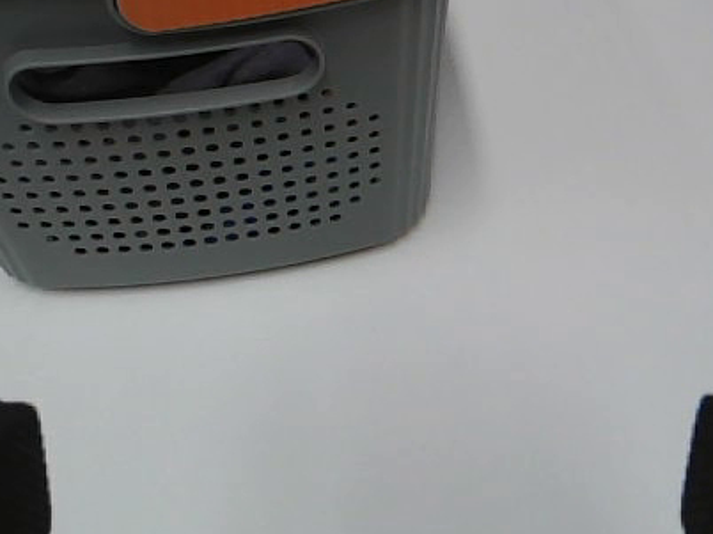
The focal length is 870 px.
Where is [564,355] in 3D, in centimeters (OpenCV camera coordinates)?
(10.0, 4.2, 42.2)

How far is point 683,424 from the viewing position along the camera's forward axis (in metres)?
0.397

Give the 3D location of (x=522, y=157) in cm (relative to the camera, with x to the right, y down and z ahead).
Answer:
(9.7, -6.4, 50.7)

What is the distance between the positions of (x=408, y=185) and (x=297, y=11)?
134 millimetres

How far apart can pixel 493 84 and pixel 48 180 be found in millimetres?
287

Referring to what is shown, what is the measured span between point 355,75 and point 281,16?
50 millimetres

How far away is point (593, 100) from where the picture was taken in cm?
53.6

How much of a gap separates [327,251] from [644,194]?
182 mm

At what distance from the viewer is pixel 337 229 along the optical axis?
438 millimetres

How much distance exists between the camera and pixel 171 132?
36.3 cm

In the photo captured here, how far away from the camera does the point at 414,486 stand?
15.09 inches

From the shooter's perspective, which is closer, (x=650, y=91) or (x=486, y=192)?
(x=486, y=192)

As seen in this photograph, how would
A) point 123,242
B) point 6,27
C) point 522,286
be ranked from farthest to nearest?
point 522,286 → point 123,242 → point 6,27

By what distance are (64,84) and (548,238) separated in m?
0.257

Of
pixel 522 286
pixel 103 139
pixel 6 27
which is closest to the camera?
pixel 6 27

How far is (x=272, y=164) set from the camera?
389mm

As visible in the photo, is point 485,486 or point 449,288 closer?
point 485,486

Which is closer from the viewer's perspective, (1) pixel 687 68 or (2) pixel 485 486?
(2) pixel 485 486

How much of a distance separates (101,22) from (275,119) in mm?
83

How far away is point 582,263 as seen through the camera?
0.456 meters

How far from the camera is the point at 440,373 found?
1.372 feet

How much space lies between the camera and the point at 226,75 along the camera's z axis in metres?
0.351

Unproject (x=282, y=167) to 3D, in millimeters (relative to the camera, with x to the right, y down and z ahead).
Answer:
(-33, -45, 393)
